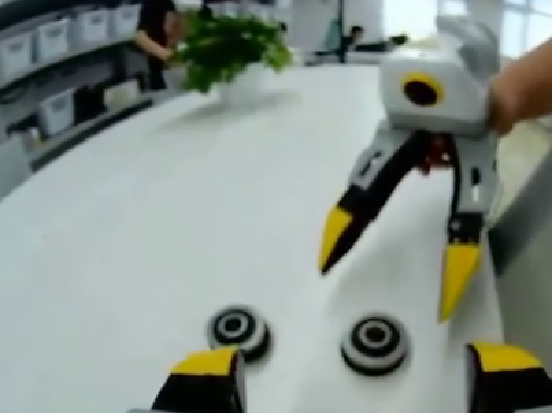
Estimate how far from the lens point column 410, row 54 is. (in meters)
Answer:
about 0.147 meters
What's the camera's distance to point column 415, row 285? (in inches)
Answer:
about 8.2 inches
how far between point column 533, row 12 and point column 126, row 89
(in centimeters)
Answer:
about 577.0 centimeters
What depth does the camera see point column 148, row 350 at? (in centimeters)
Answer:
about 19.6 centimeters
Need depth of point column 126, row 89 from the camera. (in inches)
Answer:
about 84.0 inches
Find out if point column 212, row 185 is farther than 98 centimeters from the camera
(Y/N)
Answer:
N
